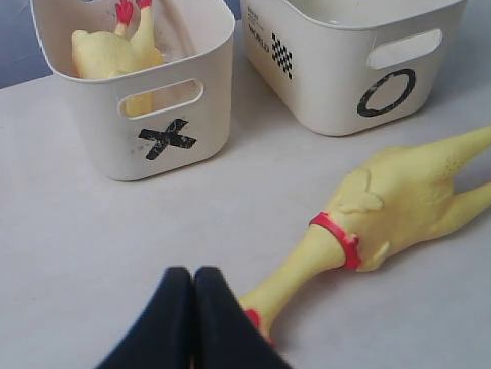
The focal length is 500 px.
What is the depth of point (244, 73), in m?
0.642
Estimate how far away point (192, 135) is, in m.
0.498
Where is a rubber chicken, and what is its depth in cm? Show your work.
Location: (396, 204)
Opposite edges: (353, 170), (401, 249)
Span in the image = √((401 − 353)² + (249 − 170)²) = 92 px
Actual span ≈ 7.7 cm
Distance = focal length × actual span ÷ span in the image = 500 × 7.7 ÷ 92 = 41.8 cm
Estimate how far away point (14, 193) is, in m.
0.533
